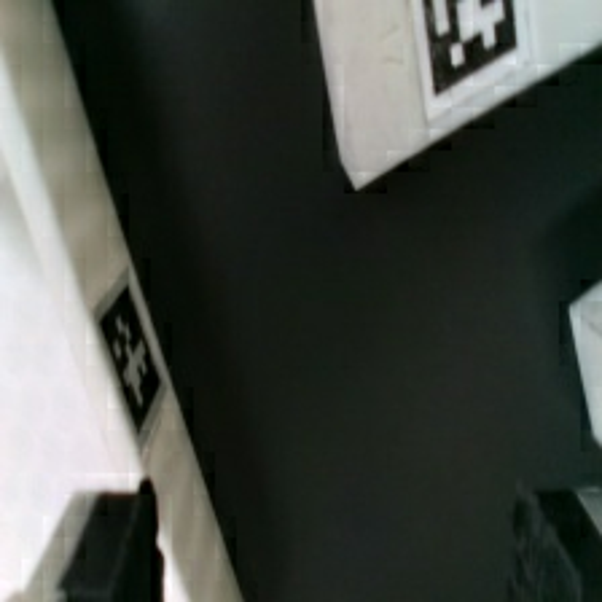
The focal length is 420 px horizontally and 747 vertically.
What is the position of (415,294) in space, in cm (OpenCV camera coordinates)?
(3.6, 0.0, 13.8)

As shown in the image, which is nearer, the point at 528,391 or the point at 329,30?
the point at 329,30

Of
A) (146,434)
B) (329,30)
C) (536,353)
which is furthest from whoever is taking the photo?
(536,353)

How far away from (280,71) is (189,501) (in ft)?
0.260

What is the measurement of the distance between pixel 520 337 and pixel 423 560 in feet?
0.183

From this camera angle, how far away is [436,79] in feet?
0.326

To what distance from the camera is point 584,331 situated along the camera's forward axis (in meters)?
0.137

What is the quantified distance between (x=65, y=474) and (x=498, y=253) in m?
0.149

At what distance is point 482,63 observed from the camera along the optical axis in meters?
0.099

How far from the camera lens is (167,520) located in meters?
0.119

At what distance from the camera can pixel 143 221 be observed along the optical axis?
13.2cm

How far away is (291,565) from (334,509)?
0.065 ft

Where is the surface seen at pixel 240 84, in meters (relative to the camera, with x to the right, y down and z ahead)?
(-0.019, -0.035, 0.126)

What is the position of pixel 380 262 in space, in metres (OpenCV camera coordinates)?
(0.024, -0.006, 0.136)

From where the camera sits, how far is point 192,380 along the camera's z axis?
0.140 m

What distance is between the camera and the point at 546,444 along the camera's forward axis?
0.149 m

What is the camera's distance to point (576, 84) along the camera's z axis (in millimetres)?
130

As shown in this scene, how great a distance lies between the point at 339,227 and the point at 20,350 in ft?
0.343

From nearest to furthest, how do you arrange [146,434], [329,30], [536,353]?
1. [329,30]
2. [146,434]
3. [536,353]

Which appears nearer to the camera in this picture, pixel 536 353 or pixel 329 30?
pixel 329 30

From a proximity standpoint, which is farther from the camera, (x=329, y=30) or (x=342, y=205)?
(x=342, y=205)

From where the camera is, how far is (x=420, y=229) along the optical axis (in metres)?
0.135
